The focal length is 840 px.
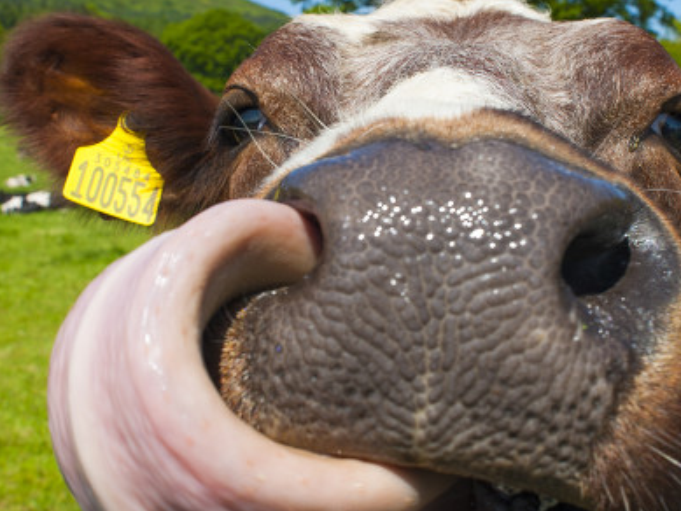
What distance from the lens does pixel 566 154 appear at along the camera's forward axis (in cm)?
131

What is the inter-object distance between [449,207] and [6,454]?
8.79 metres

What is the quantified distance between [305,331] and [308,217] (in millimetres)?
171

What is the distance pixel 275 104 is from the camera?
237 cm

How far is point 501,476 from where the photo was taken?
1151mm

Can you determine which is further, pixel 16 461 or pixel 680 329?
pixel 16 461

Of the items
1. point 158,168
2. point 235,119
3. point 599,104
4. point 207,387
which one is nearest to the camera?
point 207,387

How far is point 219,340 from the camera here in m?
1.26

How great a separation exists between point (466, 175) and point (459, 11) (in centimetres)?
171

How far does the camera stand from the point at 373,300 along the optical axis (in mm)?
1135

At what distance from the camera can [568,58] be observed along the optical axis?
7.39 ft

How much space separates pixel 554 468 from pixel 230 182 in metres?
1.80

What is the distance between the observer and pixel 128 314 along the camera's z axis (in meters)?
1.13

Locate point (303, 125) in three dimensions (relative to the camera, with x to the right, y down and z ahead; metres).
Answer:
(-0.10, -0.36, 2.33)

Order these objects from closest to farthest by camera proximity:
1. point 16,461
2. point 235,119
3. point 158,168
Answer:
point 235,119 < point 158,168 < point 16,461

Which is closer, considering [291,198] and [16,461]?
[291,198]

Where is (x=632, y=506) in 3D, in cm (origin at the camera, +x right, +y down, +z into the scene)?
(44, 38, 122)

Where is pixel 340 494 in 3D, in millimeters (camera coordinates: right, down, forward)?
(2, 308, 1098)

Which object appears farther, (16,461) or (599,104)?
(16,461)

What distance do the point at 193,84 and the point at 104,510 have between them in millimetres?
2245

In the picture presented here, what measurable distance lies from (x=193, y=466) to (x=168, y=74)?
93.7 inches

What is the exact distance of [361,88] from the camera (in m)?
2.18

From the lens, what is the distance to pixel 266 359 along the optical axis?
119cm
